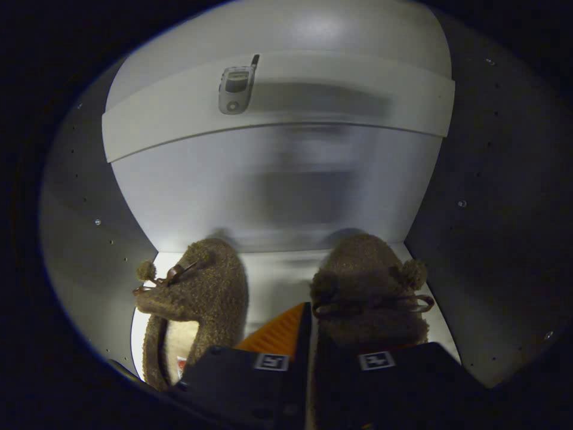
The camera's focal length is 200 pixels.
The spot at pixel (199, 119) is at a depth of 0.128 m.
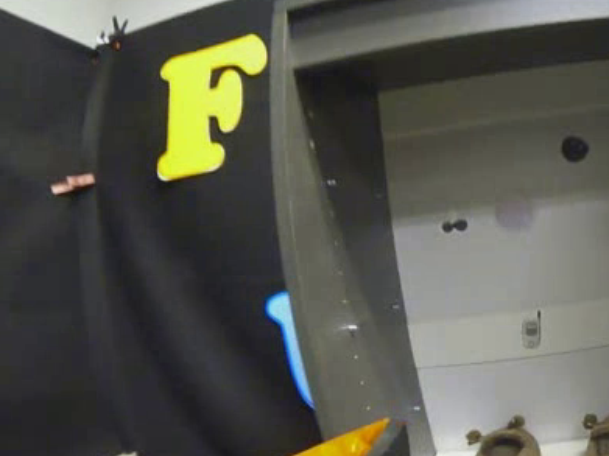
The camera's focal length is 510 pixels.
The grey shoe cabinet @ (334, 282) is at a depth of 0.479 m.
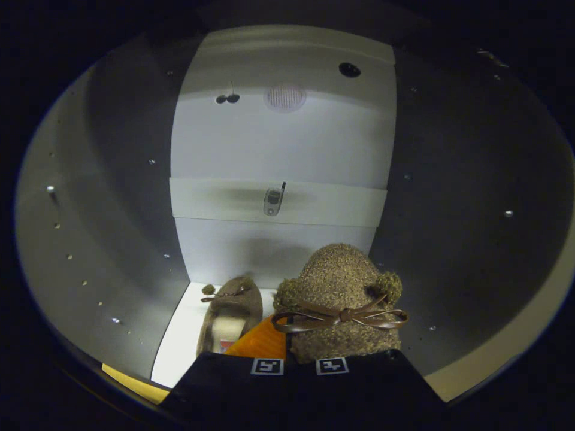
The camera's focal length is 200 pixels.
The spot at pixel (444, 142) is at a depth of 0.148 m.
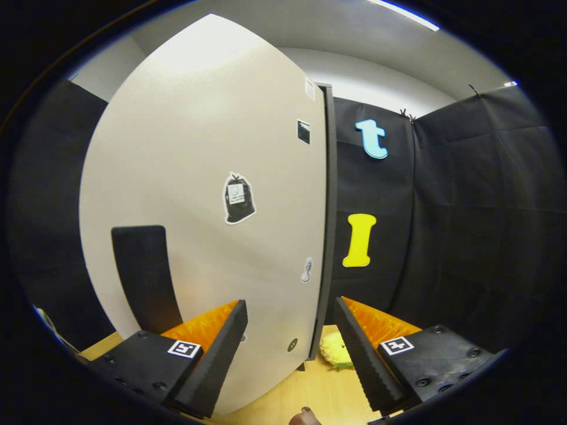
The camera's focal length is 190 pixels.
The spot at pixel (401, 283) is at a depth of 0.892 m.
